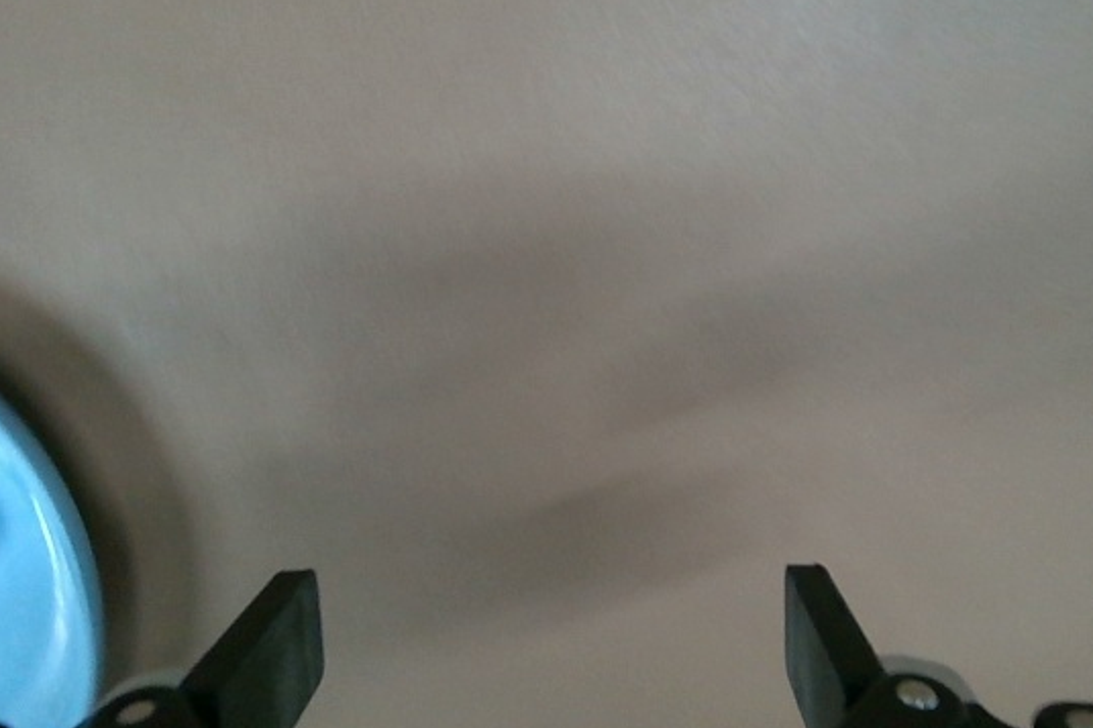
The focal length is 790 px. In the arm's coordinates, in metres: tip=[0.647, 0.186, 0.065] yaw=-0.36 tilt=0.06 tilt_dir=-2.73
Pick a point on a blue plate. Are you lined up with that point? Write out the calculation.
Blue plate: at (23, 580)
Going straight down, the gripper lands at: (578, 454)
Offset right in the picture ≈ -0.168 m
Offset up in the picture ≈ -0.038 m
Picture right, in the arm's axes = (cos(yaw), sin(yaw)) = (cos(-0.36), sin(-0.36)) = (0.936, -0.352)
Picture up, in the arm's axes = (-sin(yaw), cos(yaw)) = (0.352, 0.936)
Move = offset right × picture right + offset up × picture up = -0.168 × (0.936, -0.352) + (-0.038) × (0.352, 0.936) = (-0.171, 0.024) m
New position = tip + move = (0.647, 0.186) + (-0.171, 0.024) = (0.476, 0.210) m
Length of the move = √((-0.171)² + 0.024²) = 0.173 m
Lined up (within 0.02 m)? 0.173 ≥ 0.02, so no
